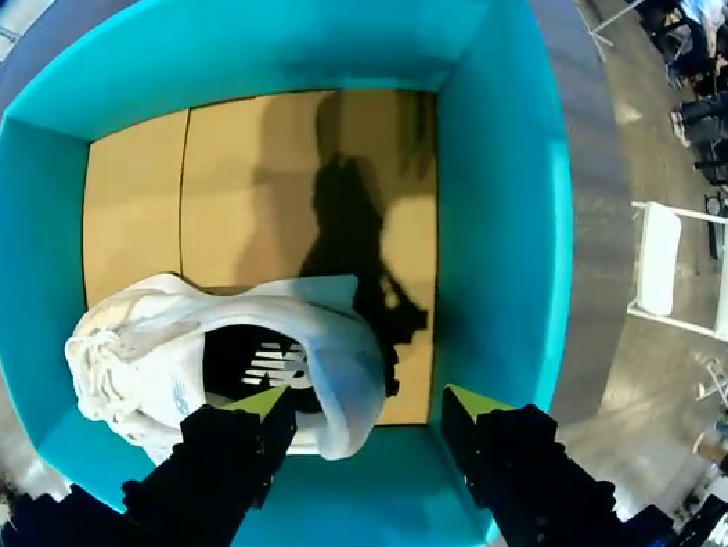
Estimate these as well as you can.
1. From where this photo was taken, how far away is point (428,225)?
Its depth is about 21.5 cm.
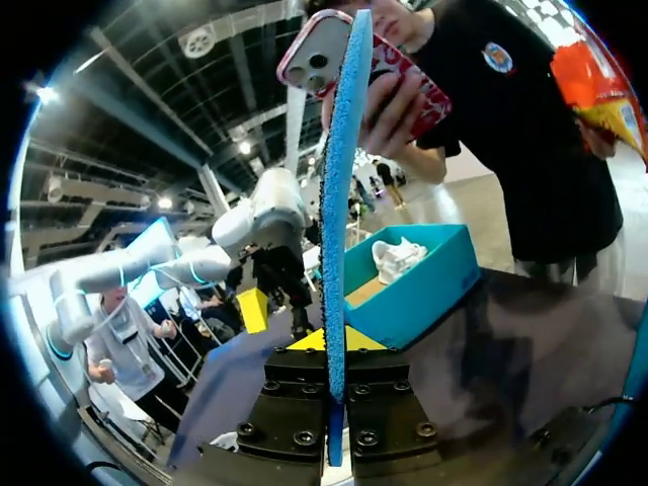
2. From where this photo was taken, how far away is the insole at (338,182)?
Its depth is about 5.6 cm.
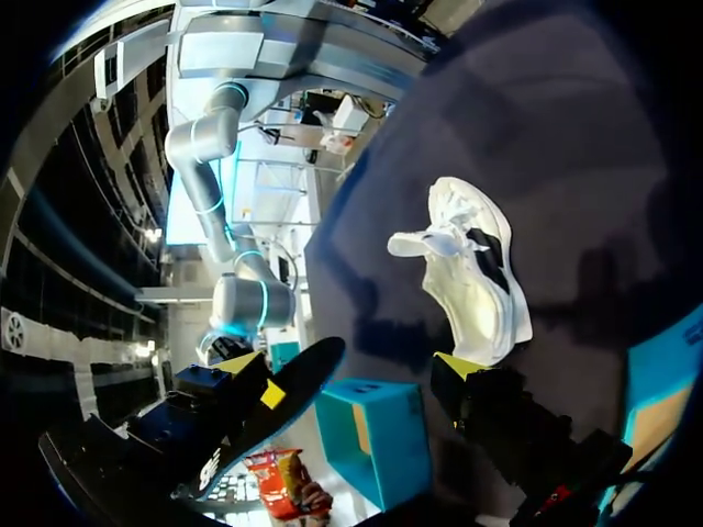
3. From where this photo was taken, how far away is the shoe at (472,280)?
Its depth is about 24.3 cm.
